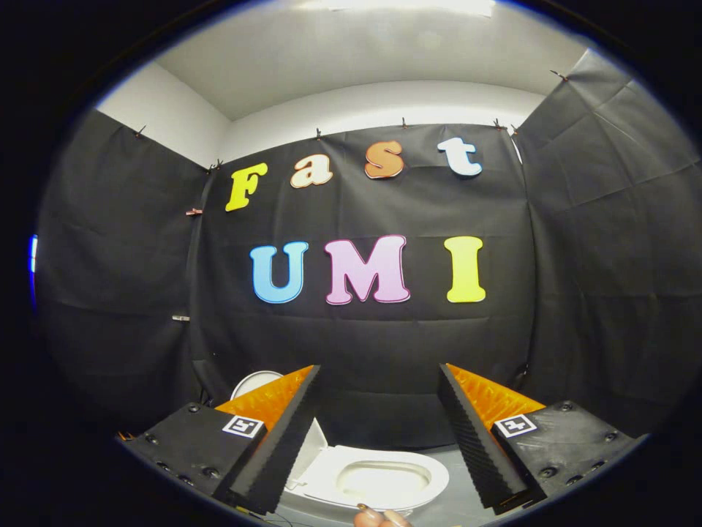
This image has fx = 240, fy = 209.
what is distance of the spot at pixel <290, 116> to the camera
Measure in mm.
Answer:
Close to 1436mm.
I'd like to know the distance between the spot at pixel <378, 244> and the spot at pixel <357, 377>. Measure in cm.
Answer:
66.8cm
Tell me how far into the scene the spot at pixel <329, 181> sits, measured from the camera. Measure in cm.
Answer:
109.1cm from the camera.
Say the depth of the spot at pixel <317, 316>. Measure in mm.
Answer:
That's 1004mm.
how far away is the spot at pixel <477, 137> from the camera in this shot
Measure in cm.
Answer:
Roughly 90.0cm.
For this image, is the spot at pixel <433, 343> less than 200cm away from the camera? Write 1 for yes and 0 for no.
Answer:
1
